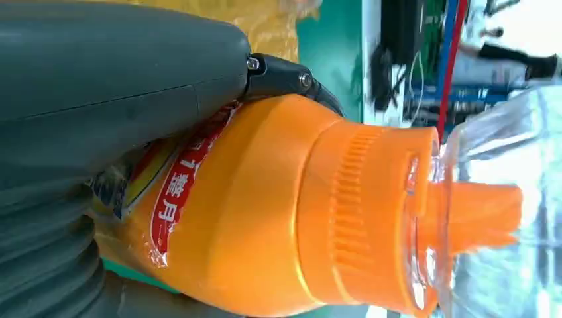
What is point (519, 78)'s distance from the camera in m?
1.908

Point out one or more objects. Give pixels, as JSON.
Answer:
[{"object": "bottle", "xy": [285, 212]}]

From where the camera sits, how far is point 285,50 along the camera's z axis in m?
0.452

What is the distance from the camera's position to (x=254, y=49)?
15.73 inches
